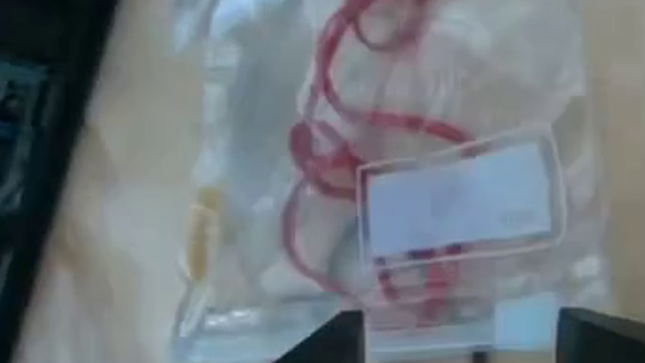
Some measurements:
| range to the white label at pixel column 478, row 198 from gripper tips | 4 centimetres |
